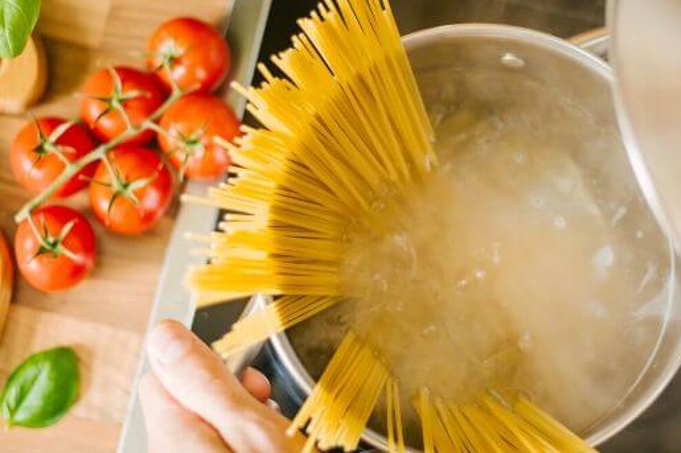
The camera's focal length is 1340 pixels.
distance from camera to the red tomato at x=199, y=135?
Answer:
About 67.1 cm
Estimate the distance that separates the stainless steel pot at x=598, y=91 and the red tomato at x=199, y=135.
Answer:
About 19.9 cm
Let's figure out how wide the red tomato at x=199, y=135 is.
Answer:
About 4.4 cm
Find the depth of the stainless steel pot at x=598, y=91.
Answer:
About 64.7 cm
